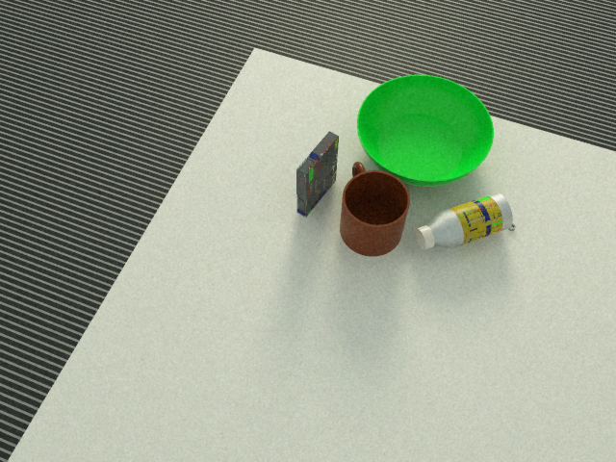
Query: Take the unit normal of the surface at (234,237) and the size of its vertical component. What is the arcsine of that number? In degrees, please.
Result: approx. 90°
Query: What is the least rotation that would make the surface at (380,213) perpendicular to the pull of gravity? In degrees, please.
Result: approx. 0°
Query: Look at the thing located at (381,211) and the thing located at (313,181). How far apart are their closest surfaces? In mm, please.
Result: approx. 23 mm
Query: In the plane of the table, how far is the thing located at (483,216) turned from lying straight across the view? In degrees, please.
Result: approx. 21°
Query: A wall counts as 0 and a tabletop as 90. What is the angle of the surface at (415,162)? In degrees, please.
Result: approx. 90°
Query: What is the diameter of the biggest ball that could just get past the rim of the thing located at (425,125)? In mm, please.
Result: approx. 191 mm
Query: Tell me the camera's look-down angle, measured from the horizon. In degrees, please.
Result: approx. 60°
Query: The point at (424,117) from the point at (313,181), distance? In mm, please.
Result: approx. 246 mm
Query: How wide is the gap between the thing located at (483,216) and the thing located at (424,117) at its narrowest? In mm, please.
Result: approx. 34 mm
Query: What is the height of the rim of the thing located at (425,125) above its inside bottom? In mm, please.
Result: approx. 49 mm
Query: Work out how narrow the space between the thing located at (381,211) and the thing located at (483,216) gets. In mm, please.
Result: approx. 16 mm
